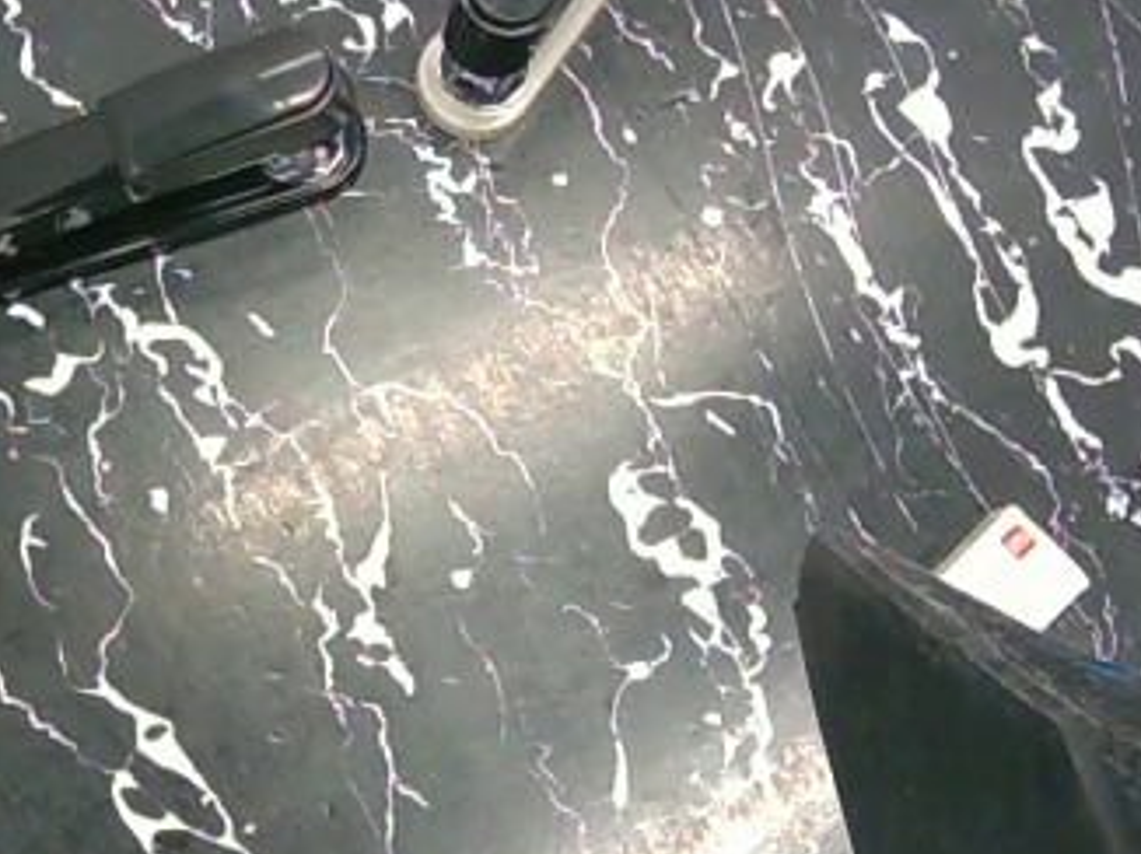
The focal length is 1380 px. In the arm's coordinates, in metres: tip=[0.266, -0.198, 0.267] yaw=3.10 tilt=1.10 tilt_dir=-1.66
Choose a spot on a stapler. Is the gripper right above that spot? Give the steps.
Stapler: pixel (236, 138)
Going straight down, the gripper lands at: (332, 646)
Offset right in the image ≈ -0.029 m
Offset up in the image ≈ 0.129 m
Image right, in the arm's axes = (cos(yaw), sin(yaw)) = (cos(3.10), sin(3.10)) = (-0.999, 0.042)
Image up, in the arm's axes = (-sin(yaw), cos(yaw)) = (-0.042, -0.999)
Move = offset right * image right + offset up * image up = -0.029 * (-0.999, 0.042) + 0.129 * (-0.042, -0.999) = (0.024, -0.130) m
Goal = tip + move = (0.266, -0.198) + (0.024, -0.130) = (0.290, -0.328) m
Distance to move = sqrt(0.024^2 + (-0.130)^2) = 0.132 m
Lined up (within 0.02 m)? 0.132 >= 0.02, so no
